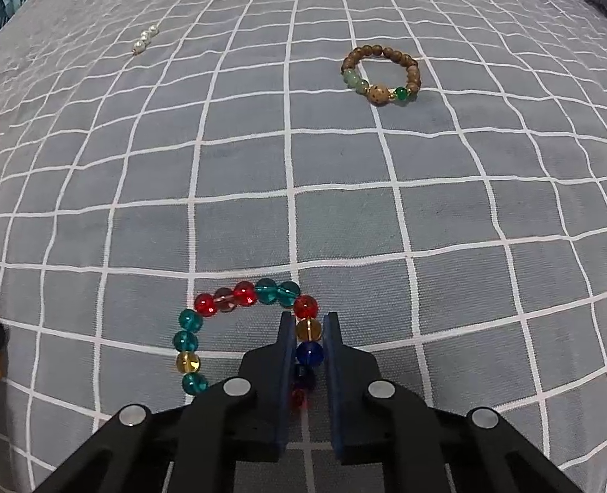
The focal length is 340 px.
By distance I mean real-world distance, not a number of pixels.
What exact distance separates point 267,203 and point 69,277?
117 millimetres

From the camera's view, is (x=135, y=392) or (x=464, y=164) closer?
(x=135, y=392)

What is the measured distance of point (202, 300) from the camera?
5.48 inches

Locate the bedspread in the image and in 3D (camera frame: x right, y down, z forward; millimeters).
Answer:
(467, 241), at (75, -2, 140)

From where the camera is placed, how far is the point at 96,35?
0.300 metres

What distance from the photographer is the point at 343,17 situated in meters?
0.245

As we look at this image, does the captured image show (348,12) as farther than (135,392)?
Yes

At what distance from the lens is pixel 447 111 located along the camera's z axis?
177 mm

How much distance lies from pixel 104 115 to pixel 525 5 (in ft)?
1.682

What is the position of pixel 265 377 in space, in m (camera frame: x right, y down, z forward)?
(-0.010, 0.036, 0.087)

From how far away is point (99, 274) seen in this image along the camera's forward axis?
150mm

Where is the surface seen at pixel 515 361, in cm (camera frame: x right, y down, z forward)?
(8.9, 4.9, 11.5)

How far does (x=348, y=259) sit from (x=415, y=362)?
51mm

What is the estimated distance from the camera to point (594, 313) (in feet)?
0.388

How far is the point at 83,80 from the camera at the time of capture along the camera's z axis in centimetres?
23.8

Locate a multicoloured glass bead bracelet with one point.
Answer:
[244, 301]

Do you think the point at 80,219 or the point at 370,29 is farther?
the point at 370,29

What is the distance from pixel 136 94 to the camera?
210 millimetres

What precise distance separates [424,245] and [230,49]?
0.207 m
